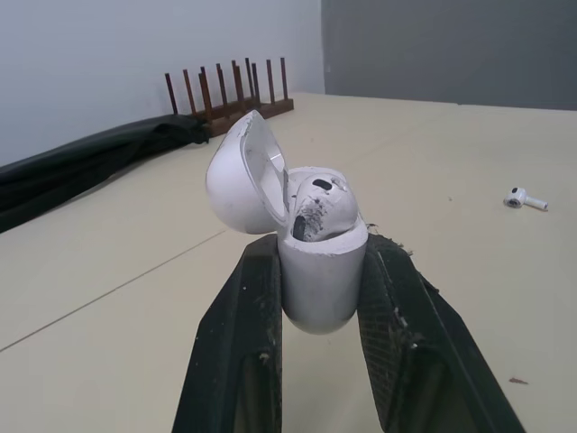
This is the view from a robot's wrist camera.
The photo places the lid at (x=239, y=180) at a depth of 7.0 centimetres.
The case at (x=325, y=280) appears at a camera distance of 7.6 centimetres.
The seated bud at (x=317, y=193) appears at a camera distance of 7.7 centimetres.
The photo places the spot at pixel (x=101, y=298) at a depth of 24.2 centimetres.
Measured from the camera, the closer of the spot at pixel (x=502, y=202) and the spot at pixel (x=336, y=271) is the spot at pixel (x=336, y=271).
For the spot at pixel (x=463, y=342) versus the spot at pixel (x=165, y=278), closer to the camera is the spot at pixel (x=463, y=342).
